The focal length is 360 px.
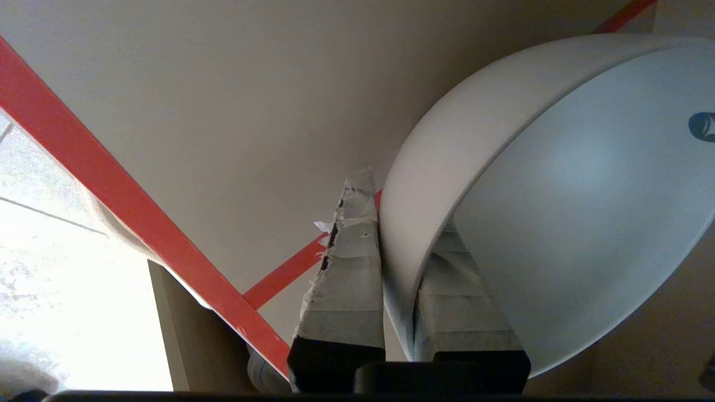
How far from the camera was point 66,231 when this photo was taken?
0.522 meters

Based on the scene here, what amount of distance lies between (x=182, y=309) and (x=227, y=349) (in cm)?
9.8

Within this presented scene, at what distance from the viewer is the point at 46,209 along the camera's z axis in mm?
498

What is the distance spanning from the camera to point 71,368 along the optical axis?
603mm

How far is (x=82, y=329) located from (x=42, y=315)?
0.062 meters

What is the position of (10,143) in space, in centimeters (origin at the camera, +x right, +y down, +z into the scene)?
(-43.7, -8.1, 45.1)

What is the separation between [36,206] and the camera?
490 millimetres

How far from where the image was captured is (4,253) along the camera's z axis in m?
0.492

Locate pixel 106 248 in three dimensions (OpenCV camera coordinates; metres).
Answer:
(-0.395, 0.065, 0.562)

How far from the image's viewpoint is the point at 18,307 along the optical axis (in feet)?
1.727

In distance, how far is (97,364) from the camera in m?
0.624

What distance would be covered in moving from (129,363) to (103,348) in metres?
0.061

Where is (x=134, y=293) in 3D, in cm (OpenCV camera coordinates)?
(-38.0, 14.7, 61.1)

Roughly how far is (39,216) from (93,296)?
0.153 meters

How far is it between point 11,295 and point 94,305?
10.2cm

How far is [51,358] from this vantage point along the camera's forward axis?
578mm

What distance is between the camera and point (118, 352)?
636 millimetres

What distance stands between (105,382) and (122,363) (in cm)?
4.4
